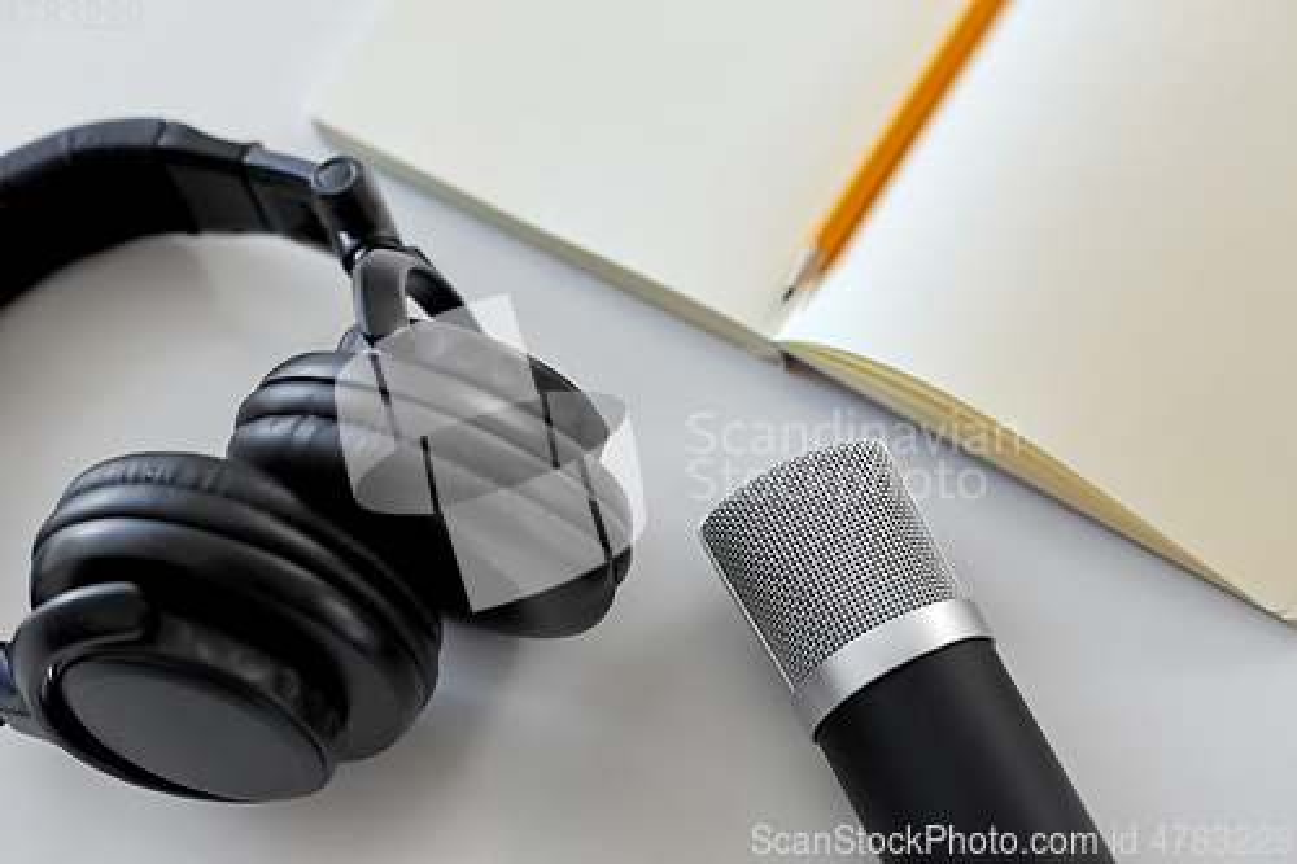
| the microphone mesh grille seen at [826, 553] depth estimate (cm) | 35.6 |
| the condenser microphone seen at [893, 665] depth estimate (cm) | 34.5 |
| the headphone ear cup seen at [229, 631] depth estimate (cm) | 31.5 |
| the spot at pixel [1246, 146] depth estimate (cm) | 42.5 |
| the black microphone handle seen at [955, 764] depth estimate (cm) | 33.7 |
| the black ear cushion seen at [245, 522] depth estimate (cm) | 31.4 |
